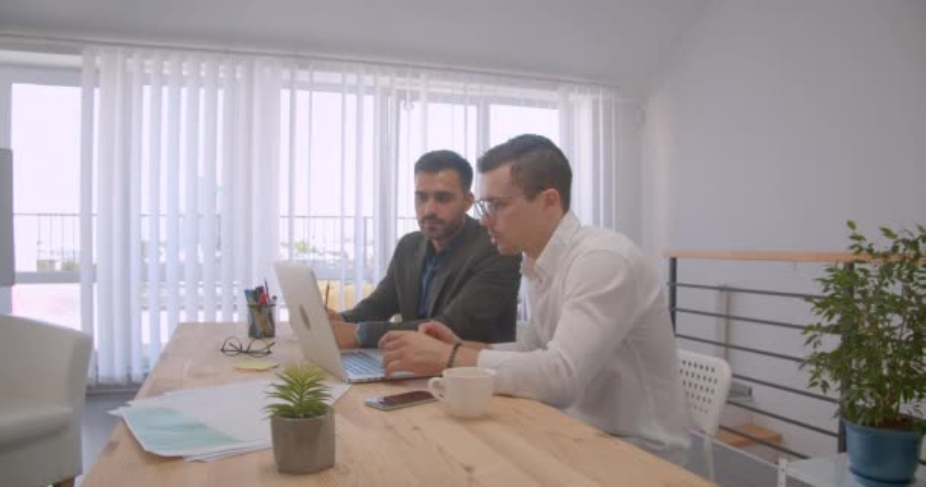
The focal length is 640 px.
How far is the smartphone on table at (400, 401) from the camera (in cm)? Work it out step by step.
Edges: (366, 406), (432, 395)
Physical size ≈ 11.8 cm
Apparent size = sqrt((432 - 366)^2 + (406 - 395)^2) = 67 px
Distance = focal length * physical size / apparent size = 640 * 11.8 / 67 = 112.7 cm
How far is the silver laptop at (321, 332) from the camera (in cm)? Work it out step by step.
Edges: (281, 261), (397, 379)
Physical size ≈ 35.6 cm
Apparent size = sqrt((397 - 281)^2 + (379 - 261)^2) = 165 px
Distance = focal length * physical size / apparent size = 640 * 35.6 / 165 = 138.1 cm
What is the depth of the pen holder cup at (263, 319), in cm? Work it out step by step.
Edges: (261, 304), (261, 339)
Physical size ≈ 10.1 cm
Apparent size = 339 - 304 = 35 px
Distance = focal length * physical size / apparent size = 640 * 10.1 / 35 = 184.7 cm
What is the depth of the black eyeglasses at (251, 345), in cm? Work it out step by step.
Edges: (220, 345), (272, 348)
Physical size ≈ 13.5 cm
Apparent size = sqrt((272 - 220)^2 + (348 - 345)^2) = 52 px
Distance = focal length * physical size / apparent size = 640 * 13.5 / 52 = 166.2 cm
